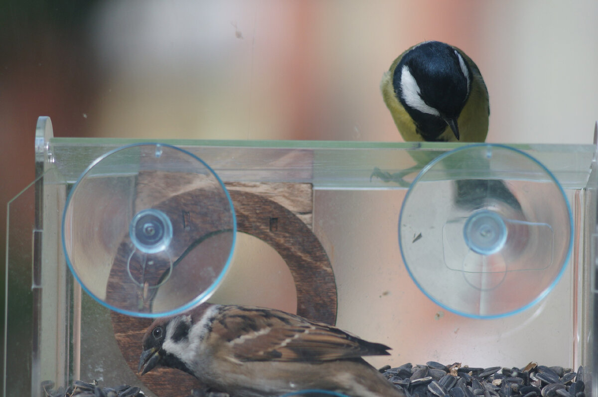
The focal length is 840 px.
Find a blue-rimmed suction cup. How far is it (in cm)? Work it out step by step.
Pixel: (148, 229)
Endpoints: (90, 165), (208, 296)
Size in pixels = sqrt((208 - 90)**2 + (296 - 165)**2) = 176 px
True size ~ 5.8 cm
Depth = focal length * true size / size in pixels = 840 * 5.8 / 176 = 27.7 cm
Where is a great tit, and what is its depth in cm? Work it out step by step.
Pixel: (436, 95)
Endpoints: (392, 63), (487, 132)
Size in pixels = sqrt((487 - 392)**2 + (132 - 63)**2) = 117 px
True size ~ 5.4 cm
Depth = focal length * true size / size in pixels = 840 * 5.4 / 117 = 38.8 cm
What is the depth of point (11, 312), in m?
0.286
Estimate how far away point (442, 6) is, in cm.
50.6
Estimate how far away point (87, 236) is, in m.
0.281
